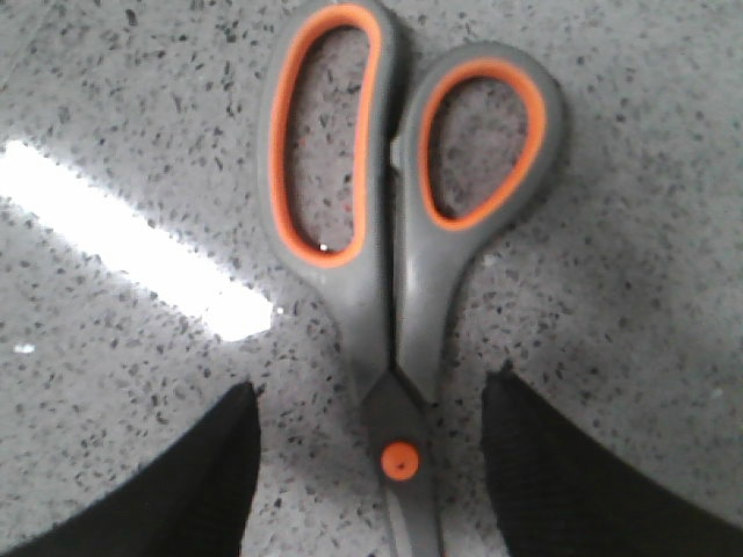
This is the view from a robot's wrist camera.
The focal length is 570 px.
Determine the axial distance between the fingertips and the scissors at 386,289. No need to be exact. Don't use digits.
Four centimetres

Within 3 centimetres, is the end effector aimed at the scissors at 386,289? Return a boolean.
True

